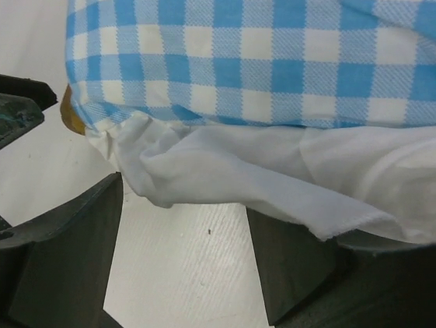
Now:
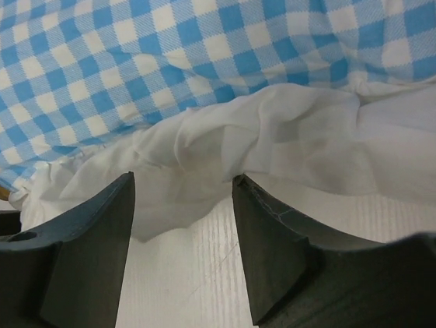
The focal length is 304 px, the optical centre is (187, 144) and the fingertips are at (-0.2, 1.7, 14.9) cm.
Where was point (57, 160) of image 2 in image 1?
[166, 122]
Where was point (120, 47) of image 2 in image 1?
[373, 4]
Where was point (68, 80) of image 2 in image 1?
[245, 21]
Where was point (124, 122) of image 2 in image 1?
[301, 119]
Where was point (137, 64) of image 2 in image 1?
[378, 42]
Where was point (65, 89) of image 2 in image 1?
[236, 32]
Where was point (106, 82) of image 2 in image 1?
[309, 50]
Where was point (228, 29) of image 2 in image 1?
out of view
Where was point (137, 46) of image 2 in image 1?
[406, 15]
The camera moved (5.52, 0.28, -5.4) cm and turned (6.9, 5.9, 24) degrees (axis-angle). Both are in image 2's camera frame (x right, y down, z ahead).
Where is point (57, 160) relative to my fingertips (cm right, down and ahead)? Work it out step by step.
In image 1: (166, 122)
Lens distortion: small
Without the rotation = (166, 122) rotated by (-6.9, -5.9, -24) degrees = (135, 175)
Disparity in x = 135 - 57 = 78 px
Pixels from centre = 135 - 187 = -52 px
Depth = (focal length * move right - pixels from centre * move ahead) / disparity = (304 * 5.52 - (-52) * (-5.4)) / 78 = (1678.08 - 280.8) / 78 = 1397.28 / 78 = 17.9 cm
Right of the camera = (x - centre x) * depth / focal length = (57 - 187) * 17.9 / 304 = -7.7 cm
Down from the camera = (y - centre y) * depth / focal length = (160 - 144) * 17.9 / 304 = 0.9 cm
Offset = (right, down, depth) - fingertips = (-7.7, 0.9, 17.9) - (-0.2, 1.7, 14.9) = (-7.5, -0.8, 3.0) cm
If I closed now, would that point be between the fingertips? no
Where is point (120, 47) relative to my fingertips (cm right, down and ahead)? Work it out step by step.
In image 1: (373, 4)
Lens distortion: small
Without the rotation = (373, 4) rotated by (-6.9, -5.9, -24) degrees = (267, 0)
Disparity in x = 267 - 120 = 147 px
Pixels from centre = 267 - 187 = 80 px
Depth = (focal length * move right - pixels from centre * move ahead) / disparity = (304 * 5.52 - 80 * (-5.4)) / 147 = (1678.08 - (-432)) / 147 = 2110.08 / 147 = 14.4 cm
Right of the camera = (x - centre x) * depth / focal length = (120 - 187) * 14.4 / 304 = -3.2 cm
Down from the camera = (y - centre y) * depth / focal length = (47 - 144) * 14.4 / 304 = -4.6 cm
Offset = (right, down, depth) - fingertips = (-3.2, -4.6, 14.4) - (-0.2, 1.7, 14.9) = (-3.0, -6.3, -0.5) cm
If I closed now, would that point be between the fingertips? no
